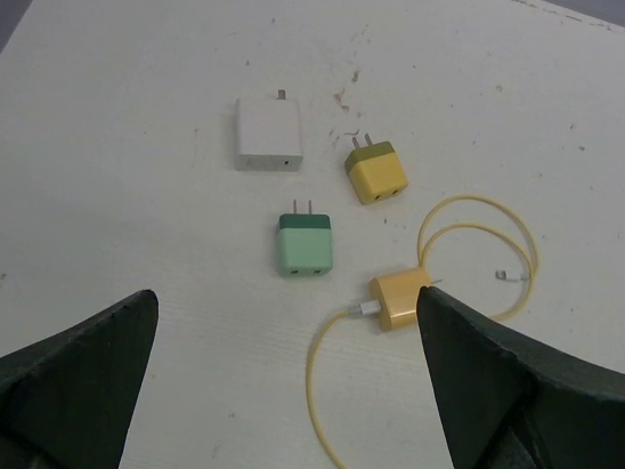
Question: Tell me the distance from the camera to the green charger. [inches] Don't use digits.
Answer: Thirteen inches.

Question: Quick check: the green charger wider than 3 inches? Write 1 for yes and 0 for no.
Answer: 0

